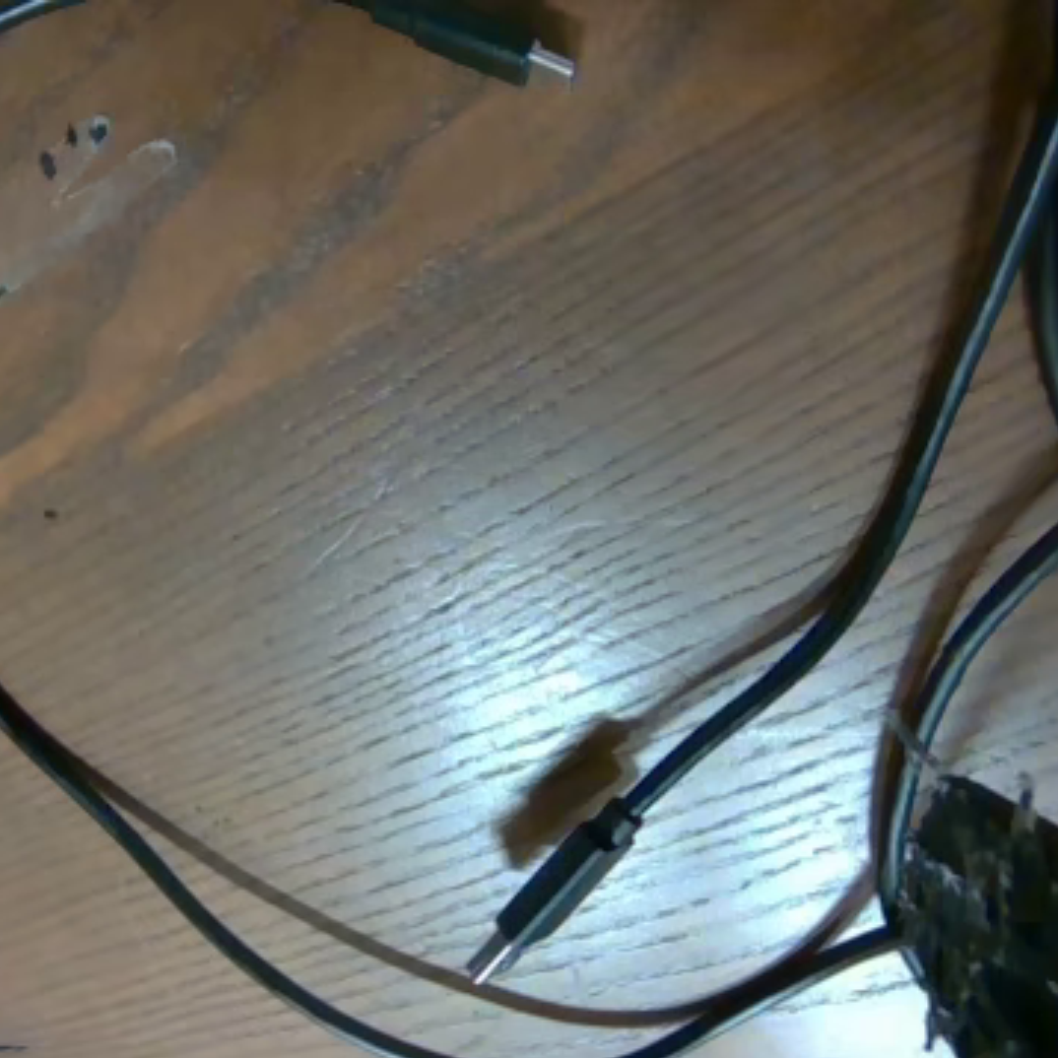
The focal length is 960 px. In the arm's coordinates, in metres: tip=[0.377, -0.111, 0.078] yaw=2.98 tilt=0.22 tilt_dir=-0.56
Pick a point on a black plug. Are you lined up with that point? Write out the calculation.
Black plug: pixel (595, 843)
Where the gripper would land: (515, 560)
Offset right in the picture: about 0.018 m
Offset up in the picture: about -0.050 m
Picture right, in the arm's axes = (cos(yaw), sin(yaw)) = (cos(2.98), sin(2.98)) = (-0.987, 0.161)
Picture up, in the arm's axes = (-sin(yaw), cos(yaw)) = (-0.161, -0.987)
Move = offset right * picture right + offset up * picture up = 0.018 * (-0.987, 0.161) + (-0.050) * (-0.161, -0.987) = (-0.010, 0.052) m
New position = tip + move = (0.377, -0.111) + (-0.010, 0.052) = (0.367, -0.059) m
Distance to move = sqrt((-0.010)^2 + 0.052^2) = 0.053 m
Lined up (within 0.02 m)? 0.053 >= 0.02, so no
